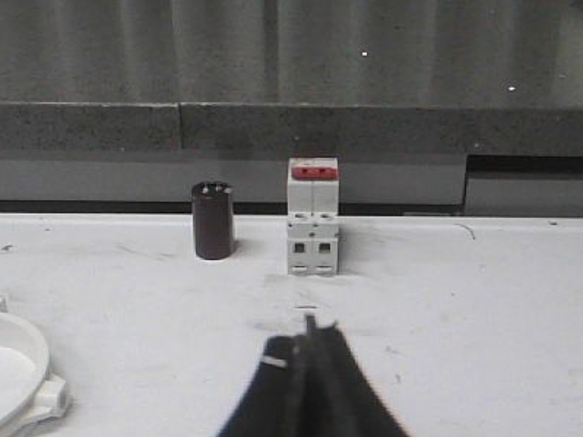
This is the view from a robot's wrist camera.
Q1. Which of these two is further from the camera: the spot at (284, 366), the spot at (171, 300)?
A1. The spot at (171, 300).

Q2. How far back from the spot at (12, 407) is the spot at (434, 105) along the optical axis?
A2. Approximately 19.1 cm.

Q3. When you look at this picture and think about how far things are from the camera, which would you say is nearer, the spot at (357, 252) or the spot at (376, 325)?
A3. The spot at (376, 325).

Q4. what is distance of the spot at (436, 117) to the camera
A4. Approximately 55.7 cm.

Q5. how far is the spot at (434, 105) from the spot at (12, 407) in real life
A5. Approximately 36.2 cm.

